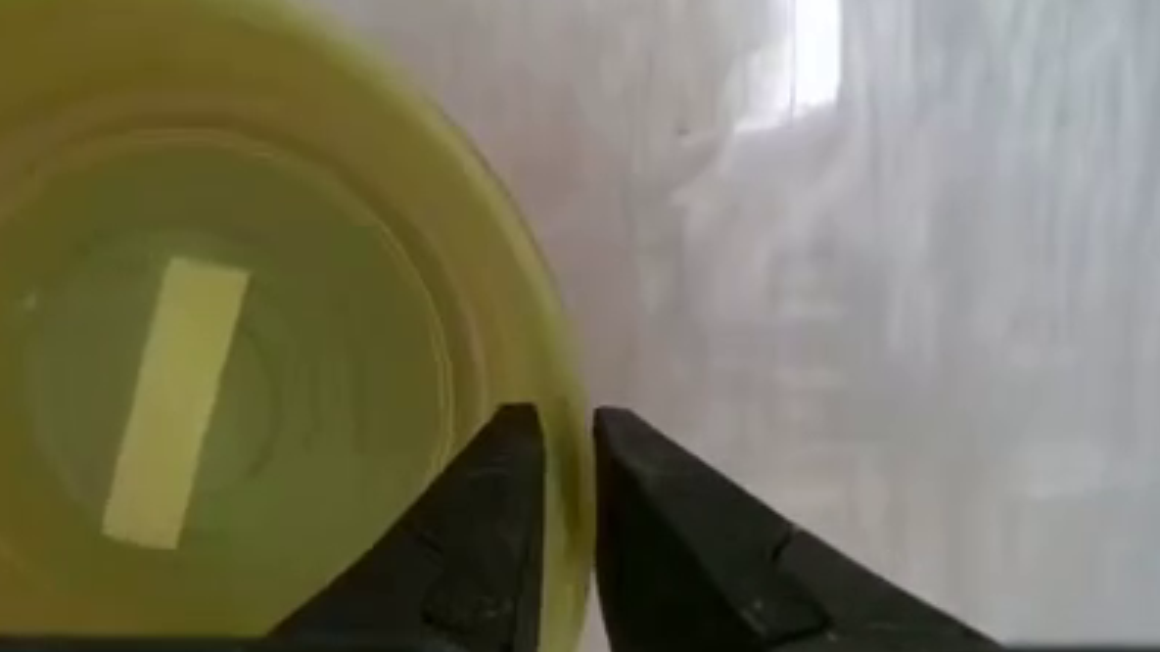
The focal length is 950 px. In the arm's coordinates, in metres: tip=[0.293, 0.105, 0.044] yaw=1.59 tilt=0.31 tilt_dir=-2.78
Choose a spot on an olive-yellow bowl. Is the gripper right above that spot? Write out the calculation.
Olive-yellow bowl: pixel (30, 339)
Going straight down, the gripper lands at: (572, 376)
Gap right in the image ≈ -0.080 m
Gap up in the image ≈ 0.008 m
Image right, in the arm's axes = (cos(yaw), sin(yaw)) = (cos(1.59), sin(1.59)) = (-0.019, 1.000)
Image up, in the arm's axes = (-sin(yaw), cos(yaw)) = (-1.000, -0.019)
Move = gap right × image right + gap up × image up = -0.080 × (-0.019, 1.000) + 0.008 × (-1.000, -0.019) = (-0.006, -0.080) m
Target = tip + move = (0.293, 0.105) + (-0.006, -0.080) = (0.287, 0.025) m
Length of the move = √((-0.006)² + (-0.080)²) = 0.080 m
Lined up (within 0.02 m)? 0.080 ≥ 0.02, so no
